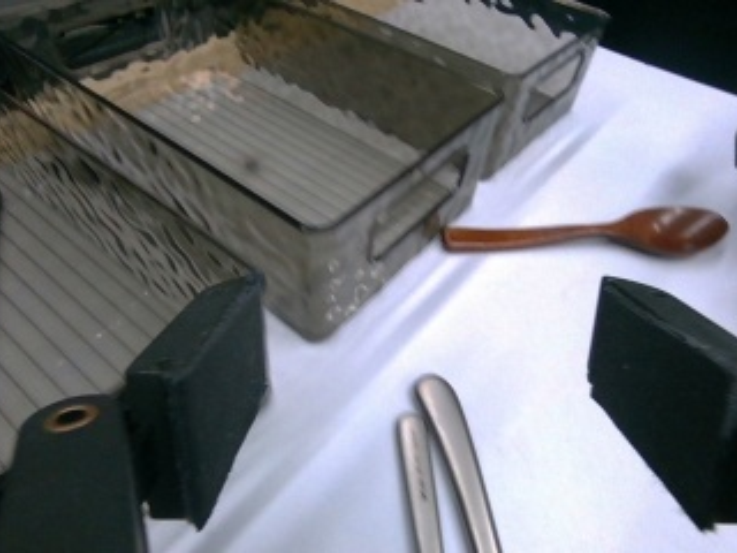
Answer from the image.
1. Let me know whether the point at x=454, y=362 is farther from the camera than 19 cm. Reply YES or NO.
YES
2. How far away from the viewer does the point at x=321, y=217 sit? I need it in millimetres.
About 310 mm
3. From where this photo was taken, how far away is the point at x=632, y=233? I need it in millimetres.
About 300 mm
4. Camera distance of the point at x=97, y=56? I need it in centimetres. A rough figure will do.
About 35 cm
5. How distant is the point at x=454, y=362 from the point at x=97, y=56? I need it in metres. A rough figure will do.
About 0.32 m
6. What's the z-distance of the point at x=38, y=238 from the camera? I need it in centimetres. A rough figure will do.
About 28 cm
